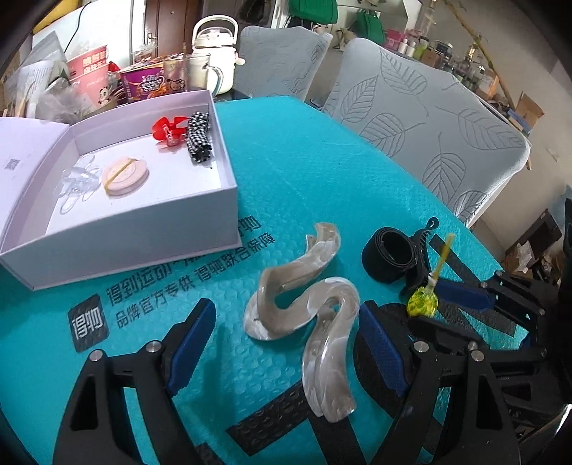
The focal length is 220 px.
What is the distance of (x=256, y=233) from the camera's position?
17.4cm

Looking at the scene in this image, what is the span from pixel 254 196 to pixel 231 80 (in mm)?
380

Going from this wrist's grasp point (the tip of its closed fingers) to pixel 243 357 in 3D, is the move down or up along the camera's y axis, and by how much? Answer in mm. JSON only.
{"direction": "down", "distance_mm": 35}

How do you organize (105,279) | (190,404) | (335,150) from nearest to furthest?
(190,404) → (105,279) → (335,150)

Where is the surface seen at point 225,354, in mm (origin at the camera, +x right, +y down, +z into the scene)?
(-36, 68, 117)

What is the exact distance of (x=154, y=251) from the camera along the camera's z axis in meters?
0.13

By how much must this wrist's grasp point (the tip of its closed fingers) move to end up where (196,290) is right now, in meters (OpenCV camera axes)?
(-0.060, -0.002, 0.008)

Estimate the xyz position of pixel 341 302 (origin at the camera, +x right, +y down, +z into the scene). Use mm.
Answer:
(32, 34, 118)

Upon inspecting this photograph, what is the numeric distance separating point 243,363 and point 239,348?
0.01 m

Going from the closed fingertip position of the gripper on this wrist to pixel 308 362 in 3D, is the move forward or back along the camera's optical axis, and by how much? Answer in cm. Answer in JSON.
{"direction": "back", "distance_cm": 2.0}

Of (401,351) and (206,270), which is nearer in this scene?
(401,351)

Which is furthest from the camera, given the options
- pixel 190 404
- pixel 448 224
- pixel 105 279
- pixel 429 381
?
pixel 448 224

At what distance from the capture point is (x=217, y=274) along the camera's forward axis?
5.85 inches

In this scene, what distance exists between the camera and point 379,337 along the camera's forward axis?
83mm

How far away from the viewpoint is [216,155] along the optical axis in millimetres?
198

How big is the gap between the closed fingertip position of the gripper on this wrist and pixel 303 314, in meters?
0.02

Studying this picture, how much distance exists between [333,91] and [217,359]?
1.712 ft

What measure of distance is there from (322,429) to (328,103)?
0.54 meters

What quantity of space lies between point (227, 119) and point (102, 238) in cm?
26.1

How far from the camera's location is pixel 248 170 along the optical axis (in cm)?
22.2

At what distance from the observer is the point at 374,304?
0.341ft

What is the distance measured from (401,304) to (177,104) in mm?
344

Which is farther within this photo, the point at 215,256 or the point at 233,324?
the point at 215,256

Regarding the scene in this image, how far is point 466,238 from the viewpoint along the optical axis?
0.693ft

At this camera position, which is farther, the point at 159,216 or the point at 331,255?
the point at 331,255

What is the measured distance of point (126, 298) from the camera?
0.404ft

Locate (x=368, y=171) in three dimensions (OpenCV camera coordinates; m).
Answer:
(0.106, -0.089, 0.255)
